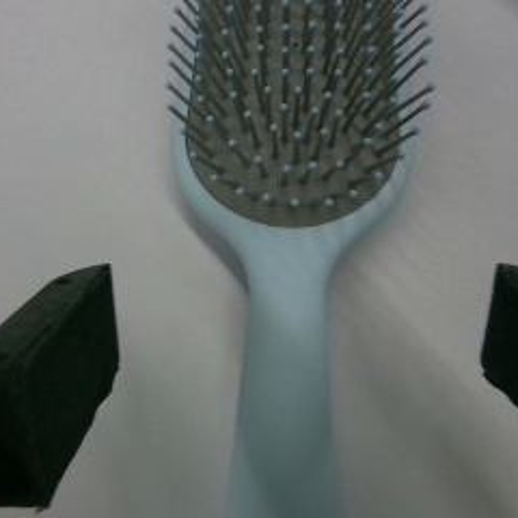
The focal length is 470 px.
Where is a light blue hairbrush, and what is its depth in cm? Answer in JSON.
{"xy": [294, 113], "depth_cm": 12.8}
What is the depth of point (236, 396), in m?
0.132
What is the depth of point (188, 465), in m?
0.127
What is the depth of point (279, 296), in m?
0.119
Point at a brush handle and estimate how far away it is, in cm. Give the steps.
Pixel: (283, 475)
Endpoints: (240, 387), (329, 387)
Span in the image = 329 − 240 = 89 px
Actual span ≈ 2.2 cm
Depth = focal length × actual span / span in the image = 470 × 2.2 / 89 = 11.6 cm
